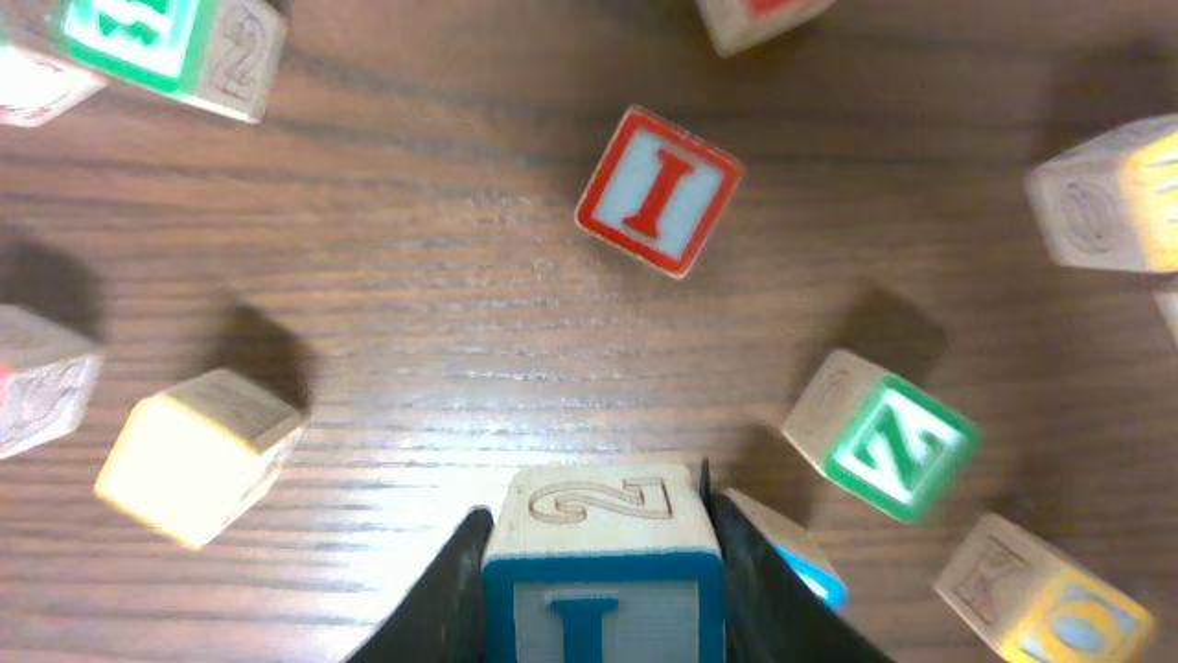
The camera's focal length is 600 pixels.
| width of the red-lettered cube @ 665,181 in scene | 3cm |
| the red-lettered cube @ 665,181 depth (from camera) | 13cm |
